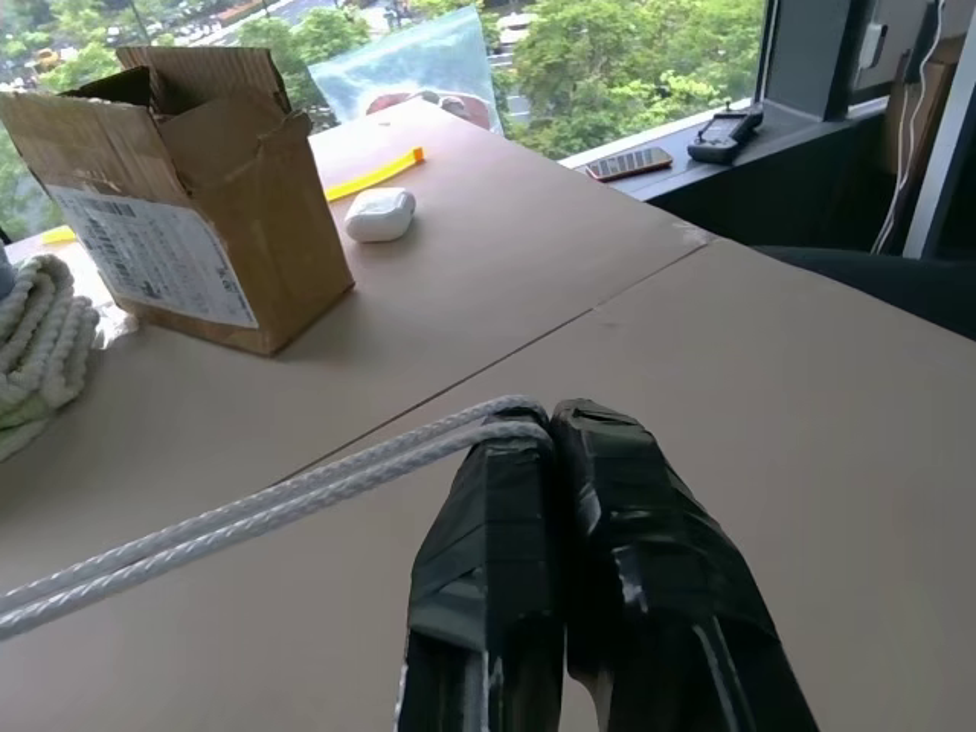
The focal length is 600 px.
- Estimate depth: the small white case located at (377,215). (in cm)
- I'd say 42.2 centimetres.
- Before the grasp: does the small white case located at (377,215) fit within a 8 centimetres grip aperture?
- Yes
